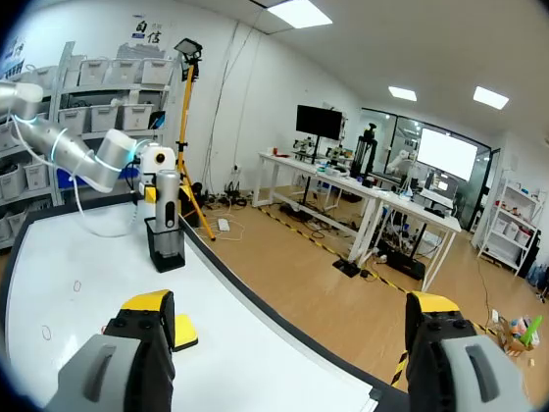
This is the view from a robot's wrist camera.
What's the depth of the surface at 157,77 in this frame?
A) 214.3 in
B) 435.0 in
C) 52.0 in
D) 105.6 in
C)

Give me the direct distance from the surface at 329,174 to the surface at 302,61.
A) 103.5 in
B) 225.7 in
A)

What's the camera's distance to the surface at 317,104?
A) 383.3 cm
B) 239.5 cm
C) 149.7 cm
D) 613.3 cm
A)

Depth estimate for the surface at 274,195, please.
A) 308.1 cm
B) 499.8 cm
A)

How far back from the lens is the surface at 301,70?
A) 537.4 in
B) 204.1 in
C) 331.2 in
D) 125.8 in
D)

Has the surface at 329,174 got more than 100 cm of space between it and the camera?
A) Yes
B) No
A)

